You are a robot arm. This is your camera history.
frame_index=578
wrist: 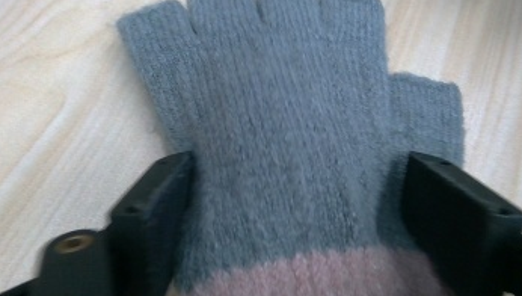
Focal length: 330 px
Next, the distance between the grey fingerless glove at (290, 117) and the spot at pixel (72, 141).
7.6 cm

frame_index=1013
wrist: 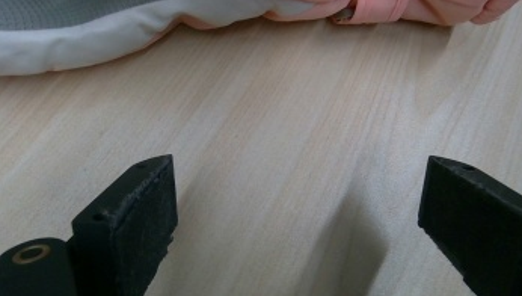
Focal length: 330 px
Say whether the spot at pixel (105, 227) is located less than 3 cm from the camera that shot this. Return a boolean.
false

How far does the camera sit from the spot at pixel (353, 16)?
13.3 cm

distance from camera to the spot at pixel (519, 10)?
15.6 cm

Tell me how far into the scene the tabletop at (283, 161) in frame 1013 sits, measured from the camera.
11.8 cm

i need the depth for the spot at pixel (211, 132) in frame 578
9.1 cm

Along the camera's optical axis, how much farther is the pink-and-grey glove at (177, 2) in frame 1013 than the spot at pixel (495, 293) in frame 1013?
5.6 cm

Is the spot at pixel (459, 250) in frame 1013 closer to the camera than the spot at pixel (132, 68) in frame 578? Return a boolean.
true

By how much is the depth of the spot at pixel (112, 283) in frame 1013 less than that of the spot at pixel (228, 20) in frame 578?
3.9 cm

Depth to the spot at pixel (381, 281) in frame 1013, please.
10.8 cm

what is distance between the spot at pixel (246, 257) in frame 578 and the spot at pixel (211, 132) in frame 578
3.5 cm

